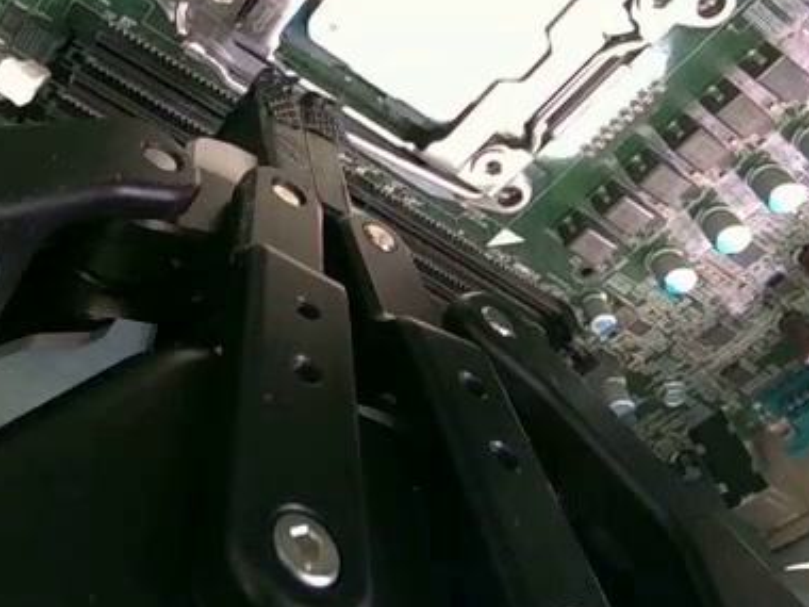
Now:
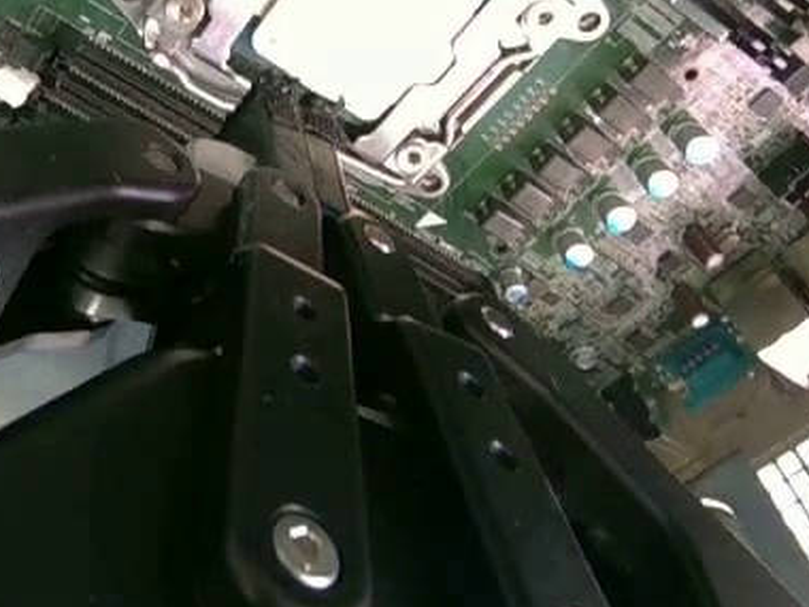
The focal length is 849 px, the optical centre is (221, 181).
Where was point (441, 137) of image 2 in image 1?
[526, 143]
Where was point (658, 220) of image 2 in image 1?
[772, 239]
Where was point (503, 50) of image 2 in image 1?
[607, 38]
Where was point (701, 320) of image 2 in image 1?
out of view
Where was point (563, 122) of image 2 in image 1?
[669, 125]
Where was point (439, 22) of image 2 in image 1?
[533, 5]
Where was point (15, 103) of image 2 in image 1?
[21, 100]
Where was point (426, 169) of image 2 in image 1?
[506, 180]
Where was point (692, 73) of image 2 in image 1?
out of view
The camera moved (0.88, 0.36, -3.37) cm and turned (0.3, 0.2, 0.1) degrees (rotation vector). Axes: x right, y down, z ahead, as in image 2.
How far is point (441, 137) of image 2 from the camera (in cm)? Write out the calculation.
In image 1: (526, 143)
Lens distortion: small
Without the rotation = (526, 143) rotated by (-0.3, -0.2, -0.1) degrees = (523, 147)
Parallax in x = 523 − 441 = 82 px
Pixels from centre = 523 − 221 = 302 px
Depth = (focal length × move right − pixels from centre × move ahead) ÷ parallax = (849 × 0.88 − 302 × (-3.37)) ÷ 82 = (747.12 − (-1017.74)) ÷ 82 = 1764.86 ÷ 82 = 21.5 cm
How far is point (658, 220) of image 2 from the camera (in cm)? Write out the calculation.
In image 1: (772, 239)
Lens distortion: too large to triangulate
Depth ≈ 23.1 cm
